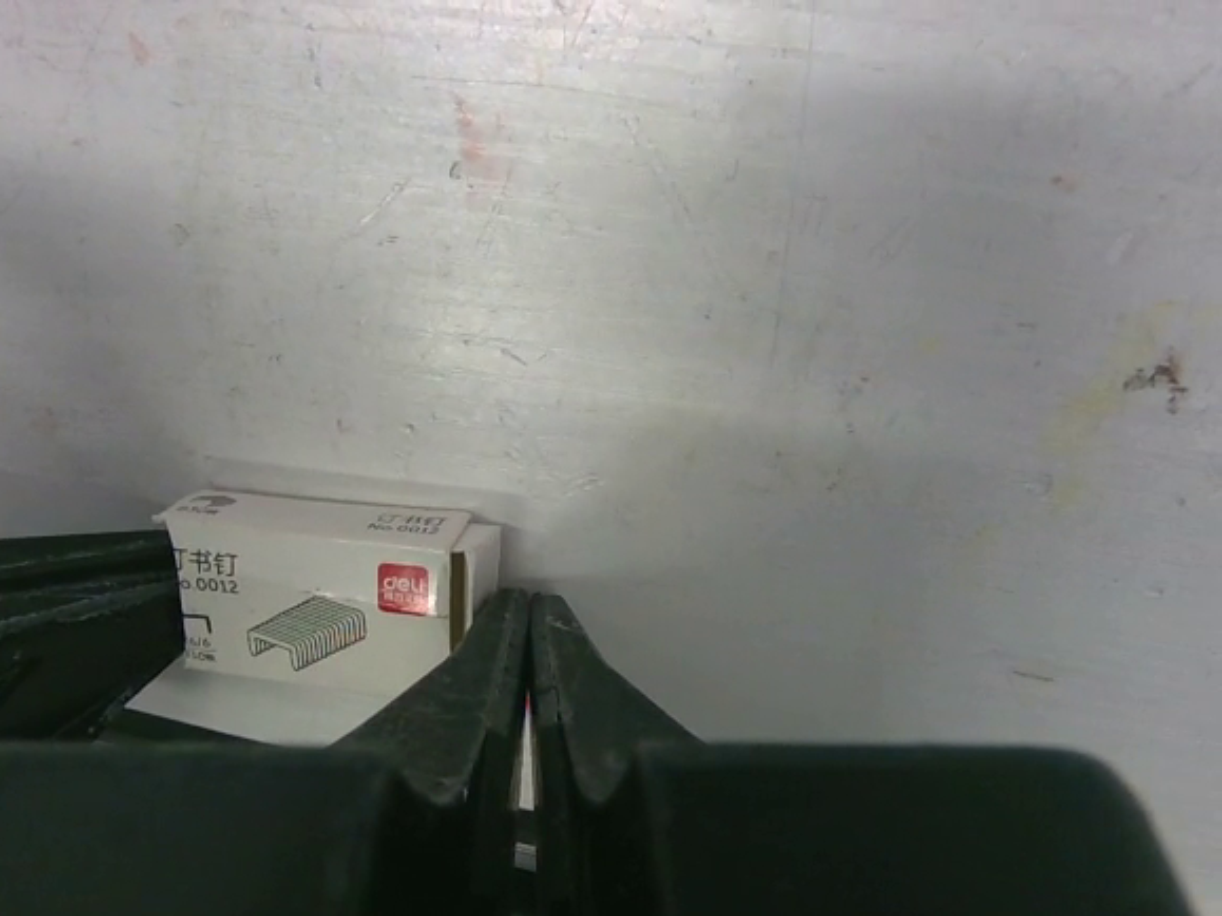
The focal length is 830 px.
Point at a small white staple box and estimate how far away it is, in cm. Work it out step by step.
Pixel: (315, 592)
Edge pixels: (316, 685), (332, 502)
Apparent size = √((332 - 316)² + (685 - 502)²) = 184 px
Physical size ≈ 3.2 cm
Depth = focal length × physical size / apparent size = 830 × 3.2 / 184 = 14.4 cm
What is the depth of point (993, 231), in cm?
10.9
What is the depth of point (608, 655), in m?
0.150
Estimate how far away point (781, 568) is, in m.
0.136
